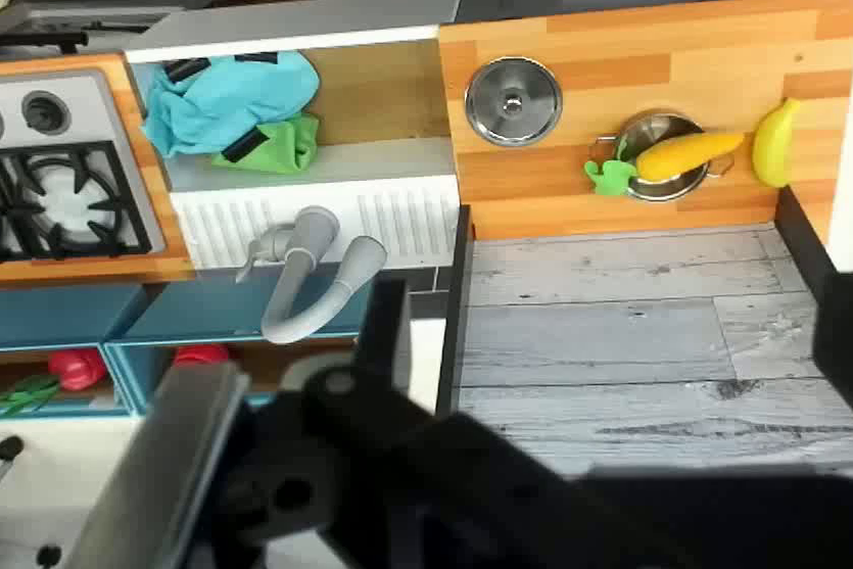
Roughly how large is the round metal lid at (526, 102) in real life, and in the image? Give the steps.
Real size ~ 9.7 cm
Endpoints: (465, 102), (561, 102)
Apparent size = 561 - 465 = 96 px
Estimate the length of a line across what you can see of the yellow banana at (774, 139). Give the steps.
Real size ~ 8.1 cm
Endpoints: (768, 185), (779, 107)
Apparent size = sqrt((779 - 768)**2 + (185 - 107)**2) = 79 px
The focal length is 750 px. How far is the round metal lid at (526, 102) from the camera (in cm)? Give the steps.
Depth = focal length * real size / apparent size = 750 * 9.7 / 96 = 75.8 cm
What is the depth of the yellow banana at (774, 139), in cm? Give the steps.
Depth = focal length * real size / apparent size = 750 * 8.1 / 79 = 76.9 cm
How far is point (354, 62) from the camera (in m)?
0.837
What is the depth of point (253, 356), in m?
0.870
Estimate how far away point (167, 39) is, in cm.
83.8
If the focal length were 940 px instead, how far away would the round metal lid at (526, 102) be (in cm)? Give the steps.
Depth = focal length * real size / apparent size = 940 * 9.7 / 96 = 95.0 cm
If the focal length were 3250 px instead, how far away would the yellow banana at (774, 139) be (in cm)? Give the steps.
Depth = focal length * real size / apparent size = 3250 * 8.1 / 79 = 333.2 cm
